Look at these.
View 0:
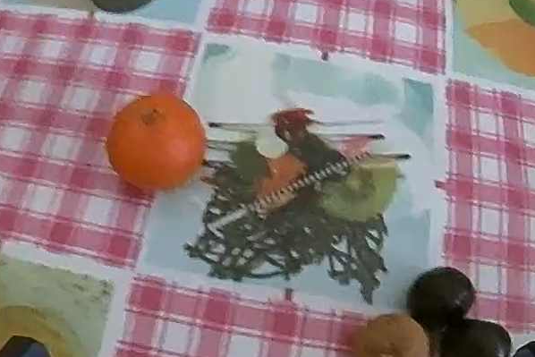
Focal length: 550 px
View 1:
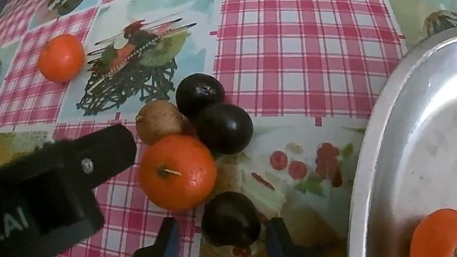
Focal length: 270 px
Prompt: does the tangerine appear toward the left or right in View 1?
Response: right

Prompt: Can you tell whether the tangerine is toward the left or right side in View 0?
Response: left

